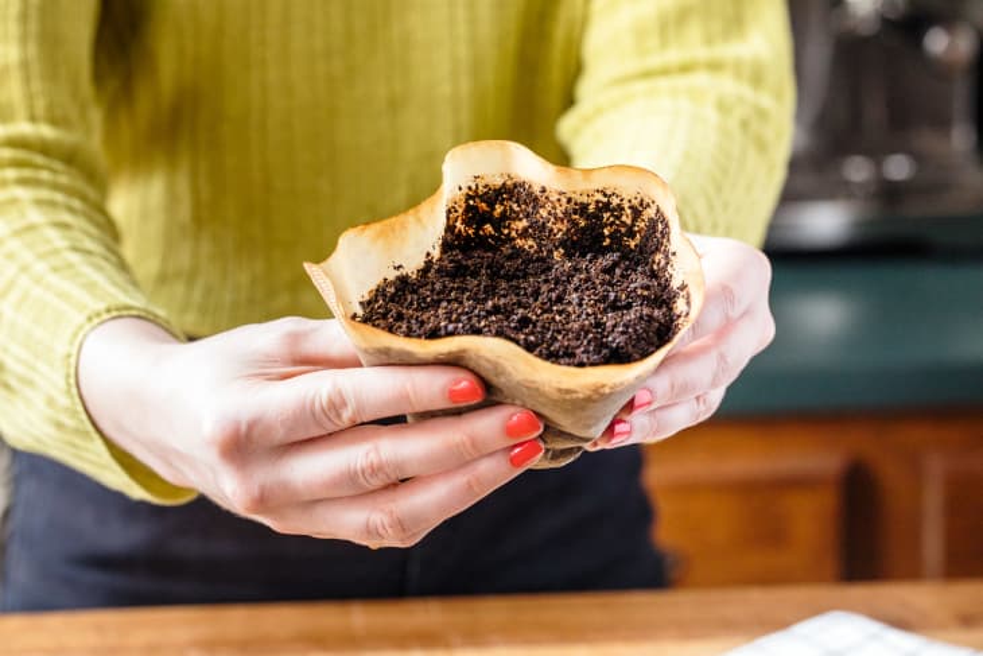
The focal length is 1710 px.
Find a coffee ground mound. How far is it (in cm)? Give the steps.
Pixel: (541, 275)
Endpoints: (364, 299), (671, 275)
Size in the image = √((671 - 364)² + (299 - 275)²) = 308 px
Real size ≈ 11.4 cm
Distance = focal length × real size / size in the image = 1710 × 11.4 / 308 = 63.3 cm
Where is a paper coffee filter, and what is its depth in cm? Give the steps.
Pixel: (493, 354)
Endpoints: (340, 241), (663, 354)
Size in the image = √((663 - 340)² + (354 - 241)²) = 342 px
Real size ≈ 12.3 cm
Distance = focal length × real size / size in the image = 1710 × 12.3 / 342 = 61.5 cm
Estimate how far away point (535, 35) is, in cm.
86.4
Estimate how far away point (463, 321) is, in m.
0.603
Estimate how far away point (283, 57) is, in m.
0.827
